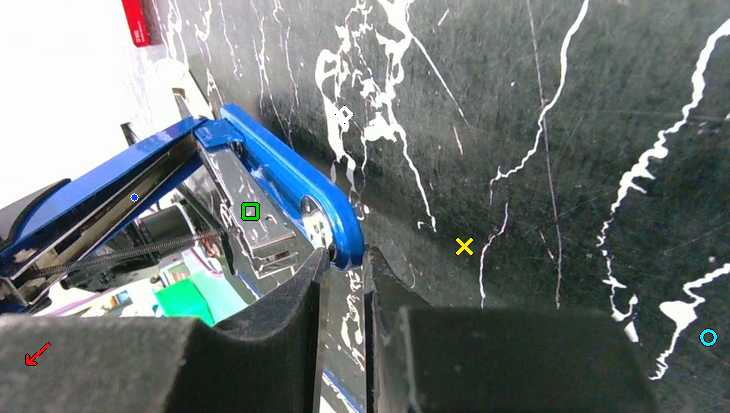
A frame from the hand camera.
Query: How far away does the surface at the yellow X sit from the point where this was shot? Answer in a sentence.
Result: From the viewpoint of this photo, the surface at the yellow X is 14.4 centimeters away.
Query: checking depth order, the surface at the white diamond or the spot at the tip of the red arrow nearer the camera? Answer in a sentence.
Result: When the surface at the white diamond and the spot at the tip of the red arrow are compared by distance to the camera, the closer is the spot at the tip of the red arrow.
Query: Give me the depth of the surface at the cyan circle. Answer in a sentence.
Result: From where the picture was taken, the surface at the cyan circle is about 9.2 centimeters away.
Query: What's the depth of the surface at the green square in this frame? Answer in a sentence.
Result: The distance between the lens and the surface at the green square is 16.5 centimeters.
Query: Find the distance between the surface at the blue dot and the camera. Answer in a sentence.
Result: From the lens, the surface at the blue dot is about 18.1 centimeters away.
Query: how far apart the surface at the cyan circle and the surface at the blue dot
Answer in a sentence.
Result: The Euclidean distance from the surface at the cyan circle to the surface at the blue dot measures 22.0 centimeters.
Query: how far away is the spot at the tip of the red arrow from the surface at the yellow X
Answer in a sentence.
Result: Taking depth into account, the surface at the yellow X and the spot at the tip of the red arrow are 13.1 centimeters apart.
